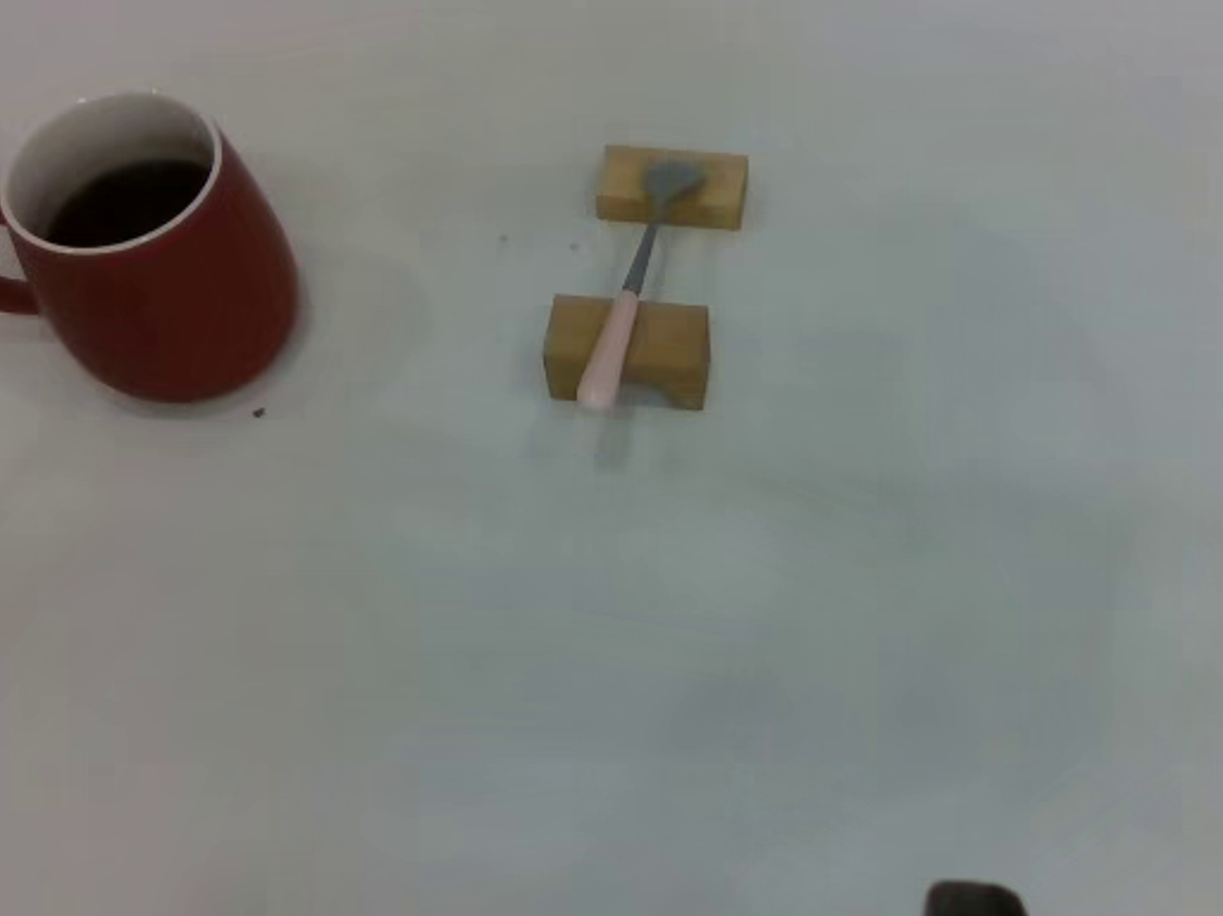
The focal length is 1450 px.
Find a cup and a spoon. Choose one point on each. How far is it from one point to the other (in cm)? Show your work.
Cup: at (163, 296), depth ≈ 52.2 cm
Spoon: at (616, 332), depth ≈ 53.7 cm
Difference in the image plane ≈ 16.1 cm
Depth difference = 53.7 - 52.2 = 1.5 cm
Straight-line distance = √(difference in the image plane² + depth difference²) = √(16.1² + 1.5²) = 16.2 cm
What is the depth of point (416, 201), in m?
0.619
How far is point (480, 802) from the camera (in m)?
0.492
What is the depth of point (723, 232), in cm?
61.1
